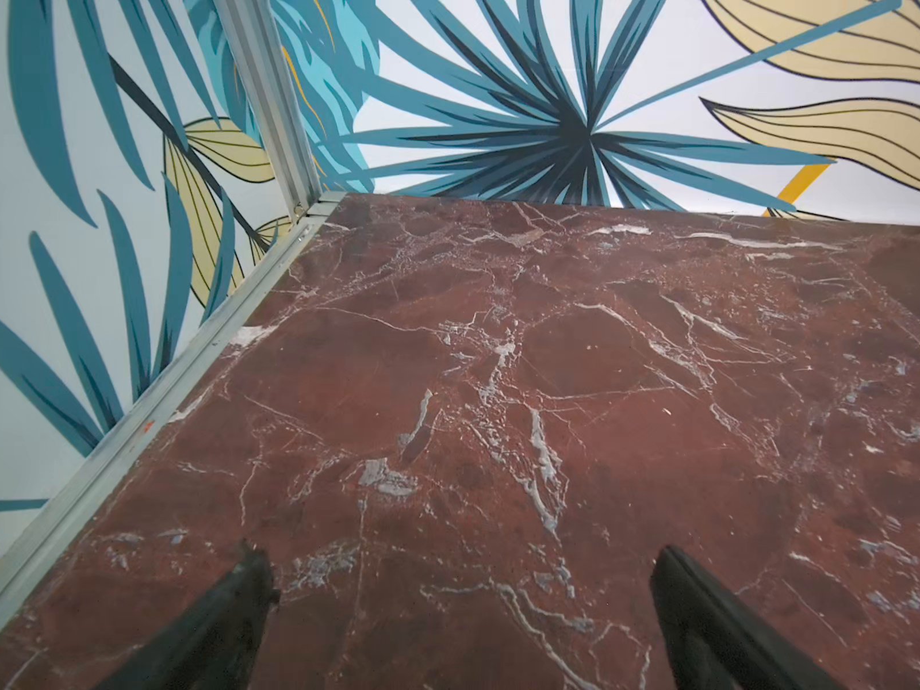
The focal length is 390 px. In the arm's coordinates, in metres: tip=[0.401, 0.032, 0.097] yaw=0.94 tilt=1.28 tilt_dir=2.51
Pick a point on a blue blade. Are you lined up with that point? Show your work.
Blue blade: pixel (5, 348)
Going straight down, the gripper lands at: (462, 646)
Error right in the picture ~ -0.259 m
Error up in the picture ~ 0.124 m
Picture right, in the arm's axes = (cos(yaw), sin(yaw)) = (cos(0.94), sin(0.94)) = (0.590, 0.808)
Picture up, in the arm's axes = (-sin(yaw), cos(yaw)) = (-0.808, 0.590)
Move = error right * picture right + error up * picture up = -0.259 * (0.590, 0.808) + 0.124 * (-0.808, 0.590) = (-0.253, -0.136) m
New position = tip + move = (0.401, 0.032) + (-0.253, -0.136) = (0.148, -0.104) m
Distance to move = sqrt((-0.253)**2 + (-0.136)**2) = 0.287 m
Lined up (within 0.02 m)? 0.287 >= 0.02, so no
